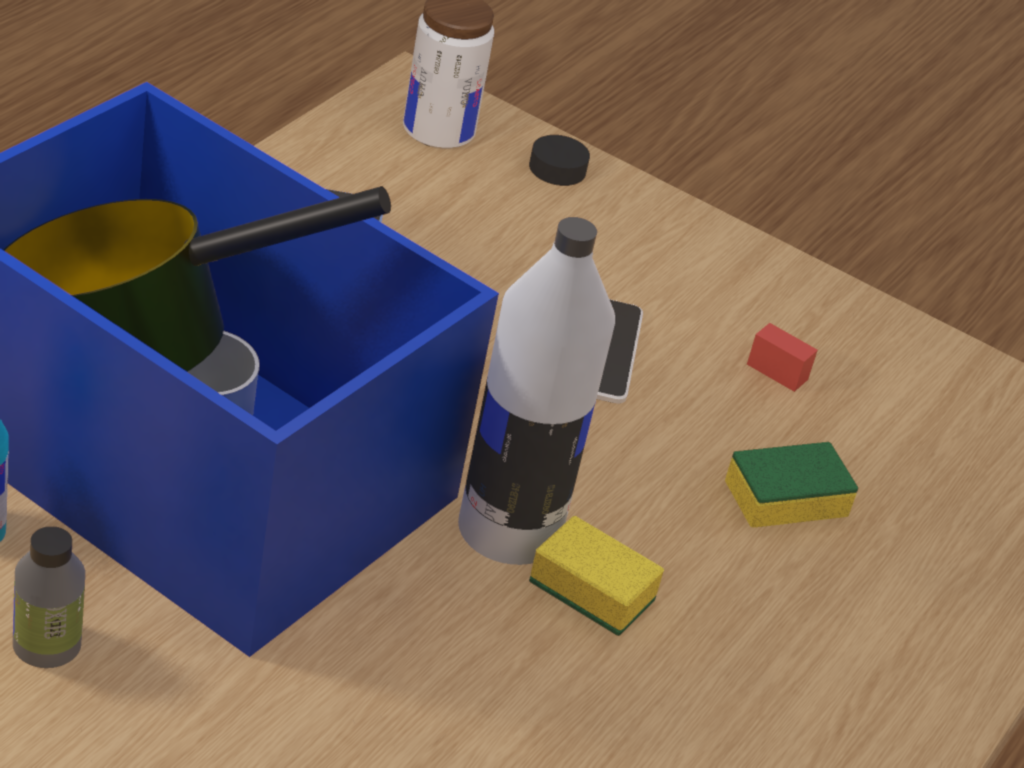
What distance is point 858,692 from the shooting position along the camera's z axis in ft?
5.833

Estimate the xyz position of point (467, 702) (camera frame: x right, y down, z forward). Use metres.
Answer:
(-0.034, 0.244, 1.702)

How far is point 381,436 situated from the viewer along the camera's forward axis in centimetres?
169.4

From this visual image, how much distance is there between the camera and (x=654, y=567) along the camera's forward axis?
1.795 metres

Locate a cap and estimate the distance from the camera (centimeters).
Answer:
[559,160], 225.1 centimeters

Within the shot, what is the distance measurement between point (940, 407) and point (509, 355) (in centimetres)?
55.1

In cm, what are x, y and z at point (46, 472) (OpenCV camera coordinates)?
(-36.8, 7.0, 175.8)

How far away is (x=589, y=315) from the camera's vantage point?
5.512 ft

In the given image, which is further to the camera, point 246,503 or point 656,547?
point 656,547

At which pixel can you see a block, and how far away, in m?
(782,357), 2.051 m

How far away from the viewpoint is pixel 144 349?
5.302 ft

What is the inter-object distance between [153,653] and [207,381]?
0.920ft

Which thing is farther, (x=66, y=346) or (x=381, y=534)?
(x=381, y=534)

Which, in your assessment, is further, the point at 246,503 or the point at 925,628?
the point at 925,628

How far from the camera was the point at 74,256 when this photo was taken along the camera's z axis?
185.9 centimetres

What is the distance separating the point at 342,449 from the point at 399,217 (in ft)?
1.838

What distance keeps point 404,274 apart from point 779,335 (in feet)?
1.443

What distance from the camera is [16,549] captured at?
174.7 cm

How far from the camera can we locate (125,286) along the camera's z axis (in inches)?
67.24
